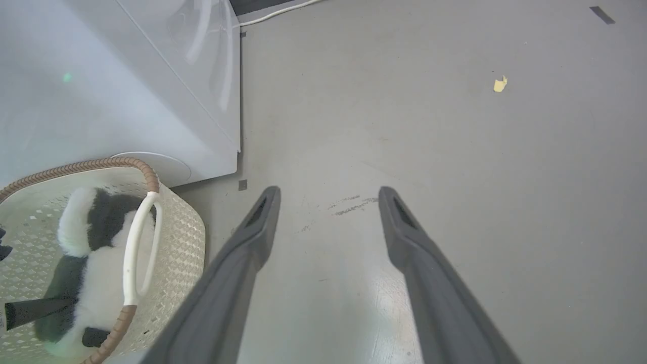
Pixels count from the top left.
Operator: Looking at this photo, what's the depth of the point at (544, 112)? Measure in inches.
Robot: 16.4
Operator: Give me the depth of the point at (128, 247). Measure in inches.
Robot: 8.8
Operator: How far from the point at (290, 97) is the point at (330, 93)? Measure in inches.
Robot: 3.3
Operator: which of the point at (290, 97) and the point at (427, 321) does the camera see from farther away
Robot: point at (290, 97)
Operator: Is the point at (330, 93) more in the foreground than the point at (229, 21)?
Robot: Yes.
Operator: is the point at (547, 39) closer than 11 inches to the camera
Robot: No.
